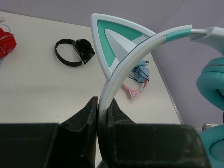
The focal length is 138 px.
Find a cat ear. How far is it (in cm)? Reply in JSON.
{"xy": [112, 38], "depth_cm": 10.7}
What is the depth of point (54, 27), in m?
0.68
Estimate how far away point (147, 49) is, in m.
0.11
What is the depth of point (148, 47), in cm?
10.8
